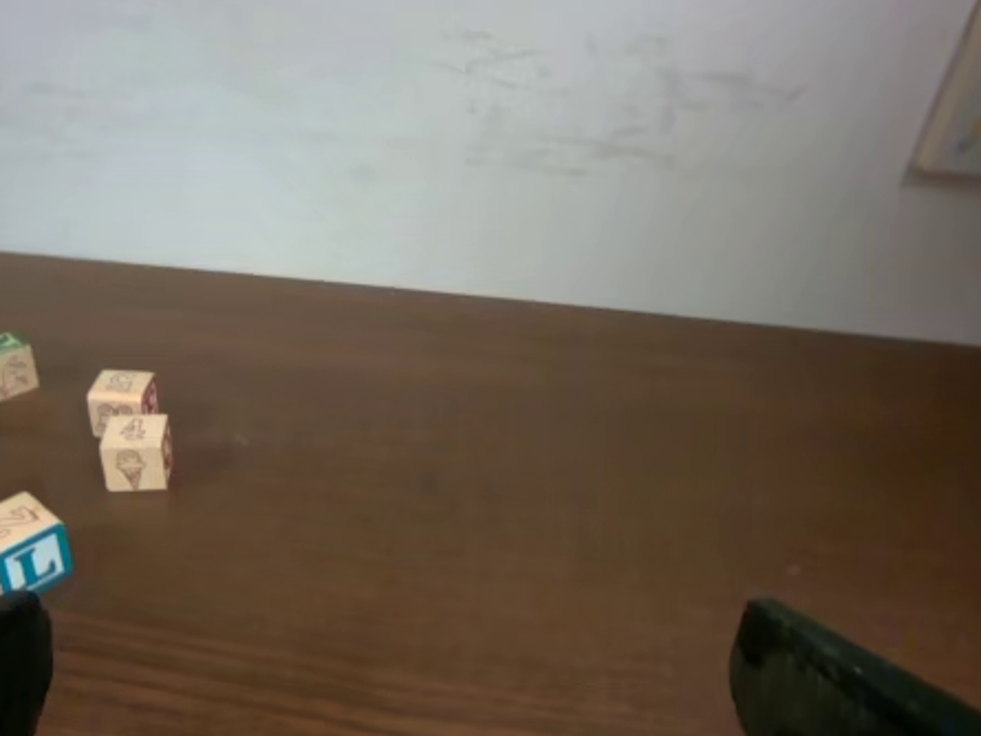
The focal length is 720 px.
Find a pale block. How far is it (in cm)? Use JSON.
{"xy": [137, 446], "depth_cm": 36.3}
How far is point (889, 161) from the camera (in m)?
0.542
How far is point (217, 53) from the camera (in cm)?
55.1
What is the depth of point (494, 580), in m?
0.338
